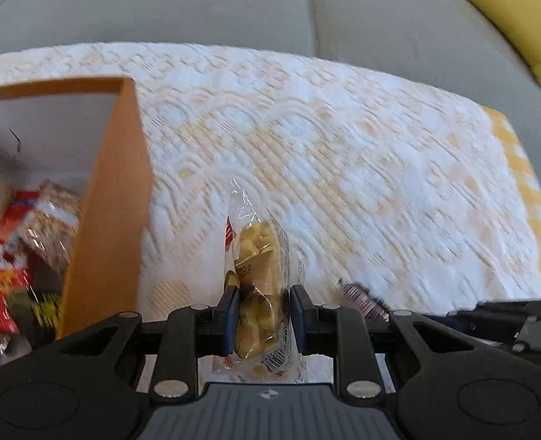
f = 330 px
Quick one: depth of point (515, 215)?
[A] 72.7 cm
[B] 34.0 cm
B
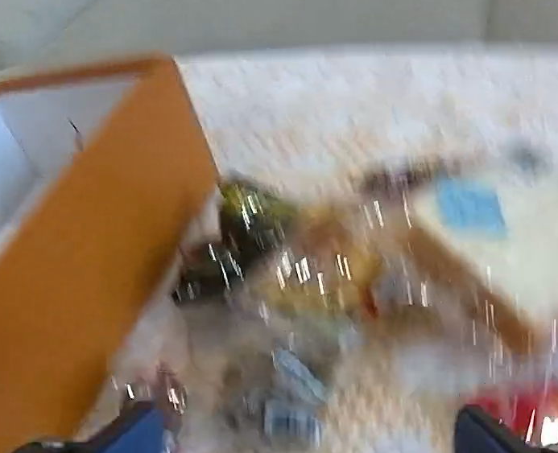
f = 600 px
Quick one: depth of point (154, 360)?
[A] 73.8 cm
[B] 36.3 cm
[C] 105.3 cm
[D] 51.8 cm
B
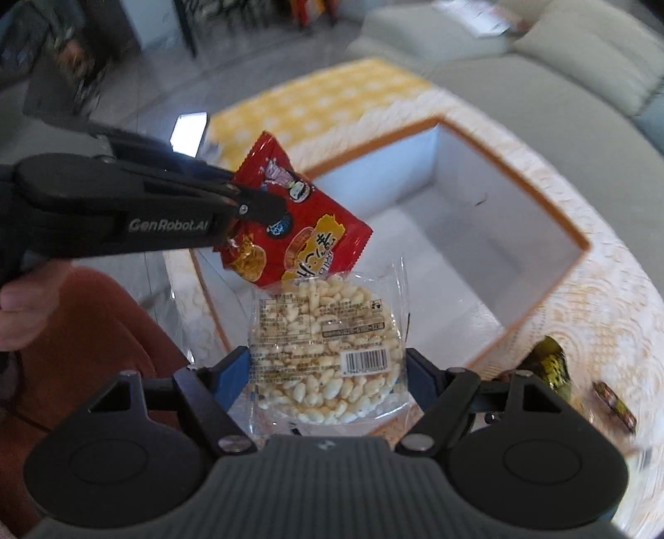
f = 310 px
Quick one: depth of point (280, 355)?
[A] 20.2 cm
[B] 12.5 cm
B
